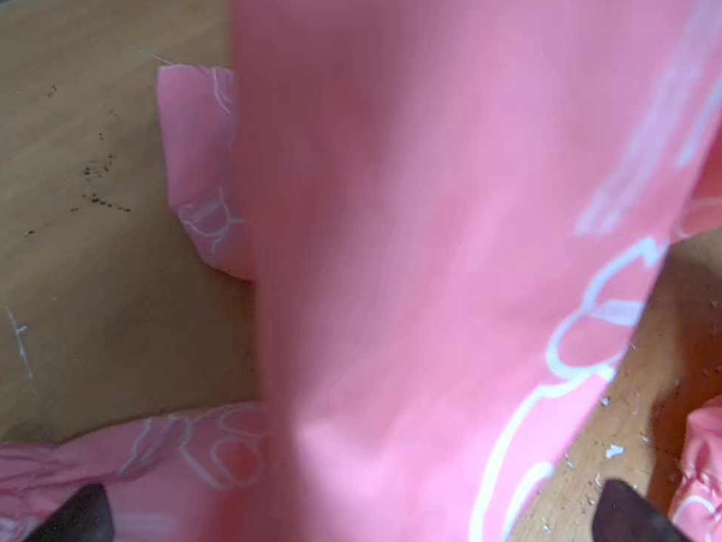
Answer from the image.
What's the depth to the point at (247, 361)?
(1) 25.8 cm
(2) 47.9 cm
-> (1)
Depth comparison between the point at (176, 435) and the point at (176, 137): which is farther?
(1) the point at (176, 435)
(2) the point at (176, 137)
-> (2)
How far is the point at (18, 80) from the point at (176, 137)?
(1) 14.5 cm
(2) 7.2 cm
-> (1)
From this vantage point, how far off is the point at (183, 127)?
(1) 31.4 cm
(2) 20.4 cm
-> (1)
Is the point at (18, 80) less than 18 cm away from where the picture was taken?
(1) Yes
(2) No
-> (2)
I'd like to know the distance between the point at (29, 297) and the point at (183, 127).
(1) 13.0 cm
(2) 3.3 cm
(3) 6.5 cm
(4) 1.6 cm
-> (1)
